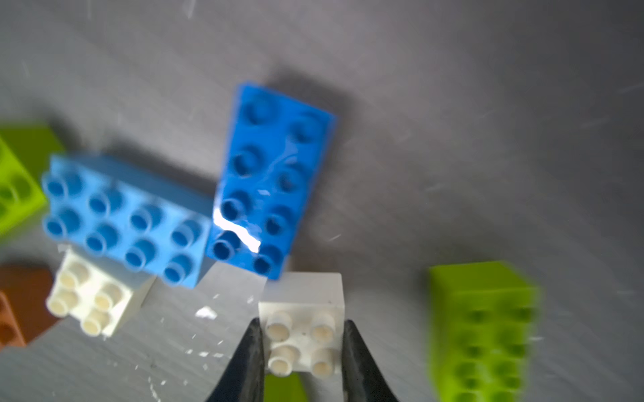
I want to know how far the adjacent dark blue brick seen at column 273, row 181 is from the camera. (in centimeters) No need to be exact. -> Roughly 8 cm from the viewpoint.
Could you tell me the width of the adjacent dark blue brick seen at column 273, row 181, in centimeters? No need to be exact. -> Somewhere near 3 cm.
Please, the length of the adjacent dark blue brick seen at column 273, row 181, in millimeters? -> 61 mm end to end.
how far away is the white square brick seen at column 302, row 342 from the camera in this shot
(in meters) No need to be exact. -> Its depth is about 0.08 m.
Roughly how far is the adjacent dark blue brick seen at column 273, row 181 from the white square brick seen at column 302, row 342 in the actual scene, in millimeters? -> 57 mm or so.
